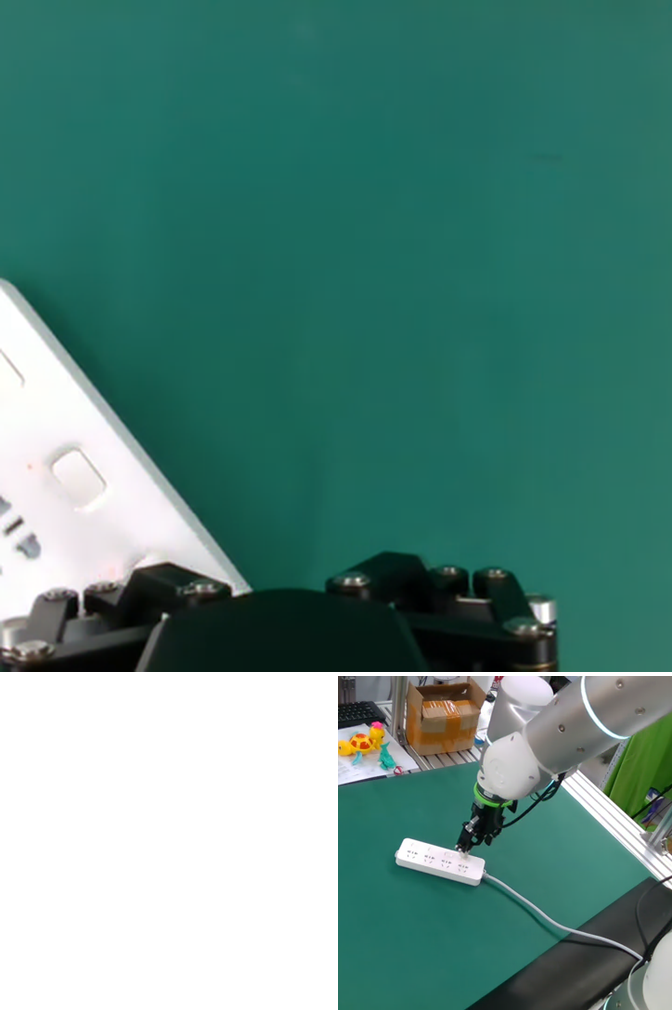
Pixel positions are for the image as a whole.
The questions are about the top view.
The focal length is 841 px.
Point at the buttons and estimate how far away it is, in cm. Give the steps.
Pixel: (77, 479)
Opposite edges: (61, 455), (94, 499)
Apparent span = sqrt((94 - 61)**2 + (499 - 455)**2) = 55 px
Real span ~ 1.8 cm
Distance from the camera = focal length * real span / apparent span = 841 * 1.8 / 55 = 27.5 cm
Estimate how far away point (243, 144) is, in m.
0.30
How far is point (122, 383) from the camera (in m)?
0.30
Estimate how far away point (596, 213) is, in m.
0.31
